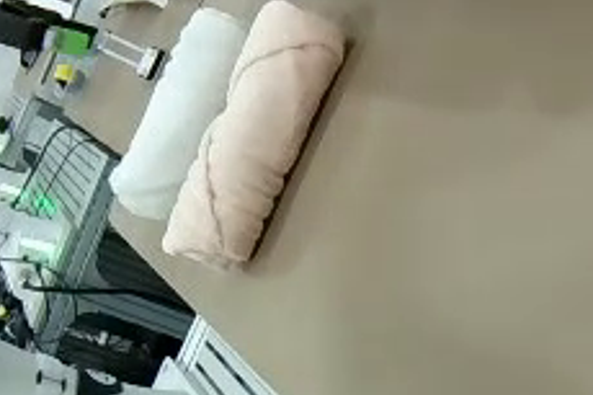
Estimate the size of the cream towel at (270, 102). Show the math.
True size ≈ 21.1 cm
Endpoints: (201, 261), (310, 13)
Size in pixels = √((310 − 201)² + (261 − 13)²) = 271 px
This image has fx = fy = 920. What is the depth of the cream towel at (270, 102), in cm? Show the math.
Distance from the camera = focal length × true size ÷ size in pixels = 920 × 21.1 ÷ 271 = 71.6 cm
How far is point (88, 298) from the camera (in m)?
2.08
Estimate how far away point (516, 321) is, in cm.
45.9
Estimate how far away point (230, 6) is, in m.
1.12
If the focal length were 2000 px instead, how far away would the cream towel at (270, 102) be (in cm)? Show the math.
Distance from the camera = focal length × true size ÷ size in pixels = 2000 × 21.1 ÷ 271 = 155.7 cm
